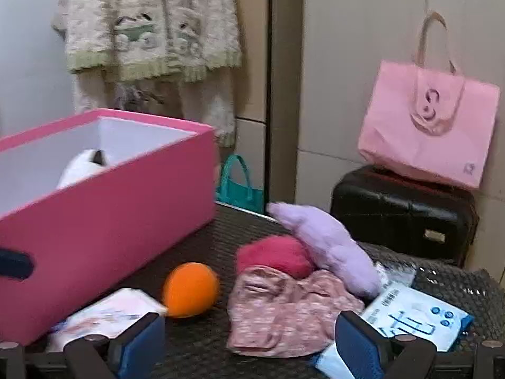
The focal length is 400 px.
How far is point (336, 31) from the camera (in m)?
0.962
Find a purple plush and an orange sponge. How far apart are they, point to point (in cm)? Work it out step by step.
Purple plush: pixel (327, 248), depth: about 32.0 cm
Orange sponge: pixel (189, 290), depth: about 30.1 cm
Gap across the image: about 11.5 cm
Depth gap = 32.0 - 30.1 = 1.9 cm
Distance = sqrt(gap across the image^2 + depth gap^2) = sqrt(11.5^2 + 1.9^2) = 11.7 cm
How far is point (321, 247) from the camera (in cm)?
32.1
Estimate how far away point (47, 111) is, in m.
1.460
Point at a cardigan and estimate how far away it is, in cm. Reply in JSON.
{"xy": [152, 1], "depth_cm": 95.1}
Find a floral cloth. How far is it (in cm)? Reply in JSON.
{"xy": [289, 314], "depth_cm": 28.1}
